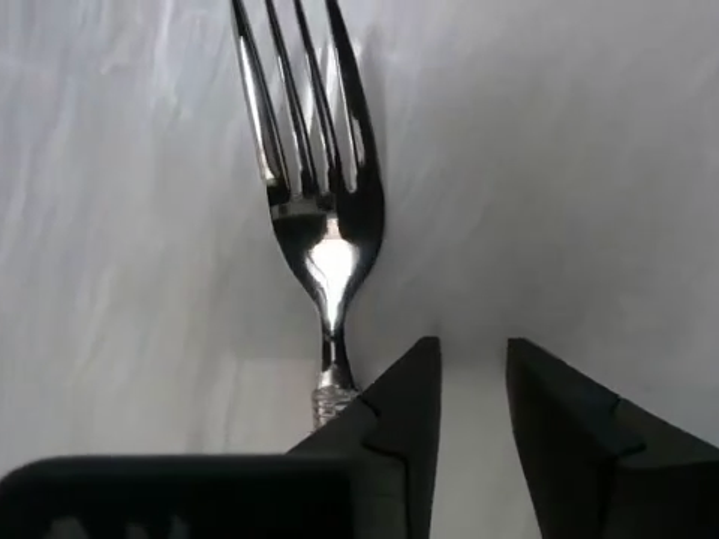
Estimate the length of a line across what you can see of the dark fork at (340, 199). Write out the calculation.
True size ≈ 2.6 cm
Edges: (272, 214), (382, 191)
Apparent size = √((382 - 272)² + (214 - 191)²) = 112 px
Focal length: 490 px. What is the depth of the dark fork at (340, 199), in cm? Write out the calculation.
Depth = focal length · true size / apparent size = 490 · 2.6 / 112 = 11.4 cm
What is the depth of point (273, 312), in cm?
11.9
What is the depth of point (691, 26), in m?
0.106
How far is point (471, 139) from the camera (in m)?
0.111
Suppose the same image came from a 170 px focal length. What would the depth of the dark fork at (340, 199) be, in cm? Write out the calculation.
Depth = focal length · true size / apparent size = 170 · 2.6 / 112 = 3.9 cm
